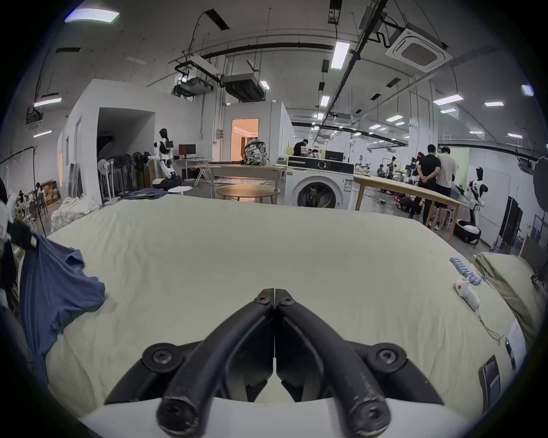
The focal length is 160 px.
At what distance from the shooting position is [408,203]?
2.913 m

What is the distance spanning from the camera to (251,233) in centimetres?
56.8

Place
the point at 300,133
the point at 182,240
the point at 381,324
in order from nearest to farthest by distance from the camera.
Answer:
the point at 381,324, the point at 182,240, the point at 300,133

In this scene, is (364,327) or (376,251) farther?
(376,251)

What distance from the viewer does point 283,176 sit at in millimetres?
1502

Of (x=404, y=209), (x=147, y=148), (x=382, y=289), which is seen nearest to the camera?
(x=382, y=289)

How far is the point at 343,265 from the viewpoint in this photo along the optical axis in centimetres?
41.3

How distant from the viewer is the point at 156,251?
39.8 cm

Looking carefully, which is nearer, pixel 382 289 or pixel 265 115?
pixel 382 289

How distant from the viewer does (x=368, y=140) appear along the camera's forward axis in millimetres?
6649

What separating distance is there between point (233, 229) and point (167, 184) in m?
3.470

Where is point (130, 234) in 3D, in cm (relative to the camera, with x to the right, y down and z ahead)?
(-53.5, 5.7, 45.0)

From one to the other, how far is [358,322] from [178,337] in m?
0.324

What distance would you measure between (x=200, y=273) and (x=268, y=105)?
673.4cm

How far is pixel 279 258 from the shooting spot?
43.8 centimetres

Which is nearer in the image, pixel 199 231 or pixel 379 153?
pixel 199 231

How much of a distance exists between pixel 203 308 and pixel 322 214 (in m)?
0.689

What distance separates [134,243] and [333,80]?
9.324 meters

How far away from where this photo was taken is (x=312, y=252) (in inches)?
18.58

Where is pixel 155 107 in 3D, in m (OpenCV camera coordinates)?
(-3.547, -3.330, 3.211)

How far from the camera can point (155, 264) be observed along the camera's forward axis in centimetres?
34.7

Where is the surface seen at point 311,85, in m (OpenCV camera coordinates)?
(1.985, -7.081, 6.592)

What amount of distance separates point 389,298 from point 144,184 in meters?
5.360
